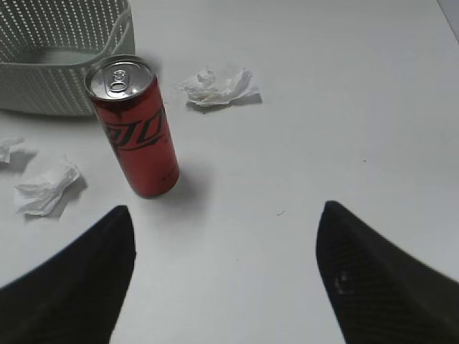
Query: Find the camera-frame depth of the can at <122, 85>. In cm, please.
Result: 28.0 centimetres
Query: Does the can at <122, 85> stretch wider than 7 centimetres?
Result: no
